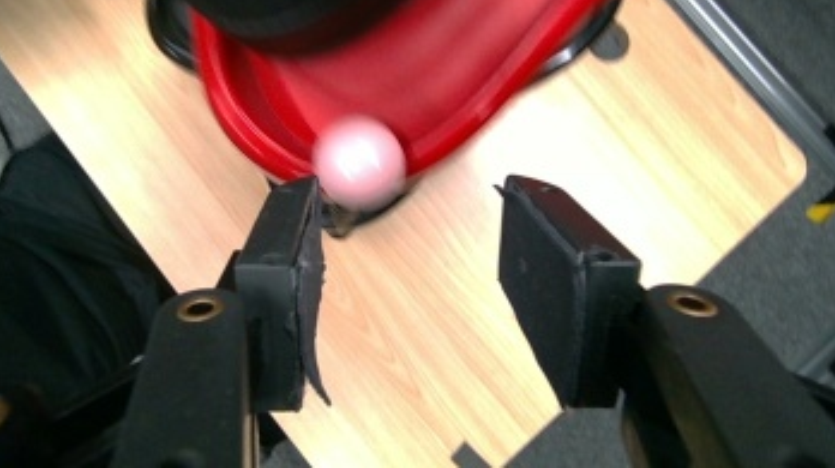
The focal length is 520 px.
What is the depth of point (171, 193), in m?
0.511
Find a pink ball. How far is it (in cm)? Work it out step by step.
Location: (356, 150)
Edge pixels: (358, 118), (358, 210)
Apparent span = 210 - 118 = 92 px
Physical span ≈ 3.1 cm
Depth = focal length · physical span / apparent span = 520 · 3.1 / 92 = 17.5 cm
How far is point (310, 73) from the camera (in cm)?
21.0
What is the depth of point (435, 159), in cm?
19.5
